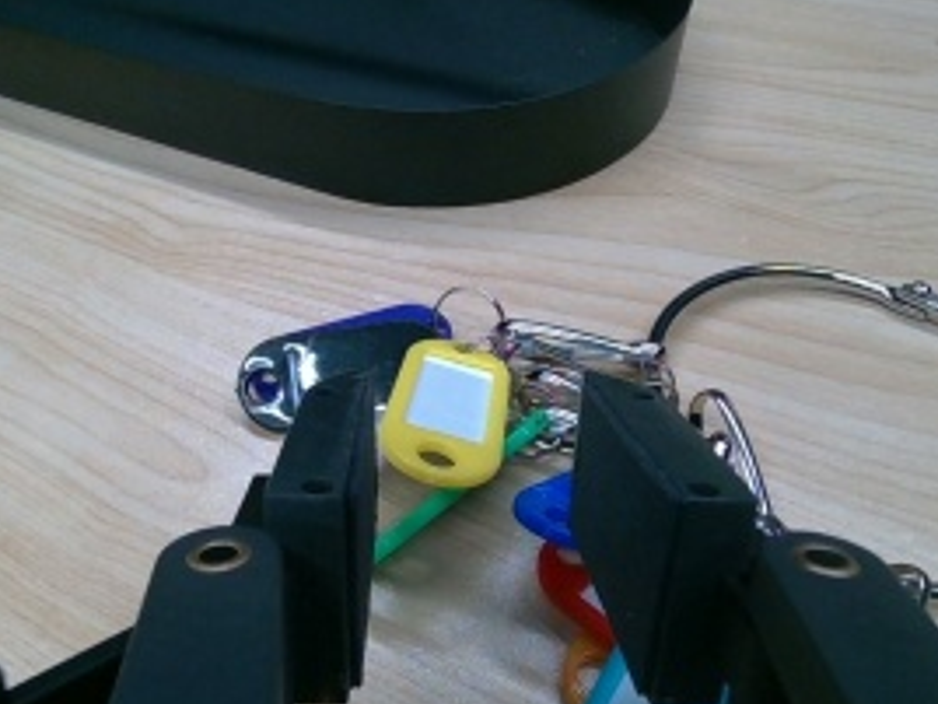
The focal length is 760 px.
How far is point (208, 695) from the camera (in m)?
0.05
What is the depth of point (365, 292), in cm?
19.5
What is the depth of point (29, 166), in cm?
23.8
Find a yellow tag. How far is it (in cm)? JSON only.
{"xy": [449, 394], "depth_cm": 14.2}
